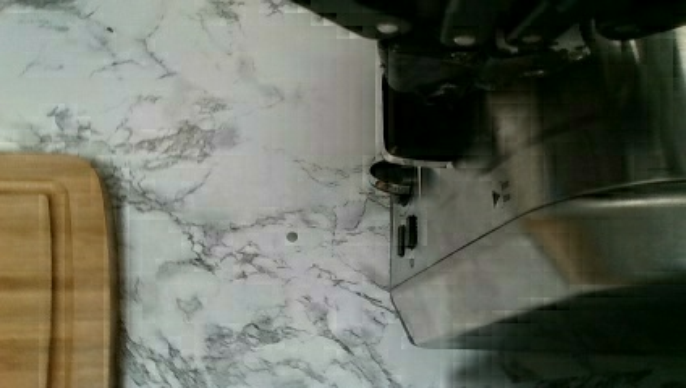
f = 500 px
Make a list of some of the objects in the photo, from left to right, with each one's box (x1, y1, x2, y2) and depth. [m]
- wooden cutting board: [0, 154, 116, 388]; 0.242 m
- stainless steel toaster: [377, 27, 686, 354]; 0.136 m

